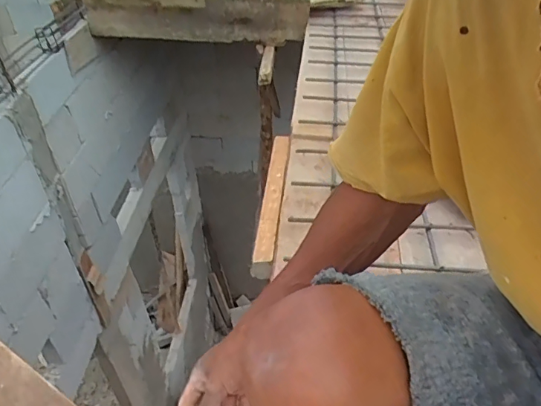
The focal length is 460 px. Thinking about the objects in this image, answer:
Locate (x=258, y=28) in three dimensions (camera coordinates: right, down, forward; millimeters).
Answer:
(-52, -797, 2117)

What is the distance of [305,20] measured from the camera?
1.916 m

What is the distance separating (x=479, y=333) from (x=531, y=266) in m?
0.067

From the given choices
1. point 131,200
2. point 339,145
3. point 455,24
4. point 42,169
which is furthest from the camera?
point 131,200

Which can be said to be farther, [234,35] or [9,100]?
[234,35]

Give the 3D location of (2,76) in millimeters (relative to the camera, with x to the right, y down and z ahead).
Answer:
(-902, -424, 1559)

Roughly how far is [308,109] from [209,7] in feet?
2.731

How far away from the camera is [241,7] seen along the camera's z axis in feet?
6.669

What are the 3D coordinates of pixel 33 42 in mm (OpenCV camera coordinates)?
(-944, -637, 1842)

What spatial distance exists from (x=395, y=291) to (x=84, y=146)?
2073mm

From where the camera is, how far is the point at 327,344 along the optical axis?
28.9 cm

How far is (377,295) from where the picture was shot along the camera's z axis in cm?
32.4

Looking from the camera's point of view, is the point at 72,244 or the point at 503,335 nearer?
the point at 503,335

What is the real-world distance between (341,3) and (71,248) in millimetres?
1599

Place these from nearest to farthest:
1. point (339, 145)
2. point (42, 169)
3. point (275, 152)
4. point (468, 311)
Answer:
point (468, 311) → point (339, 145) → point (275, 152) → point (42, 169)

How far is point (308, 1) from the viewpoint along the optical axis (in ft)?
6.283

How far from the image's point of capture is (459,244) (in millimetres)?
960

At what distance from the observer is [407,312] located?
322 millimetres

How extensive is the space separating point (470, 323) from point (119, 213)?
2.474 m

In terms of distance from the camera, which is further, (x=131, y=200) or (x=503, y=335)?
(x=131, y=200)

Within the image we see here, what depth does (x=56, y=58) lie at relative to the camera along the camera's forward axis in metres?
1.927

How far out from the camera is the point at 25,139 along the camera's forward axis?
5.400ft

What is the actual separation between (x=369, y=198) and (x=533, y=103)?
0.234 metres
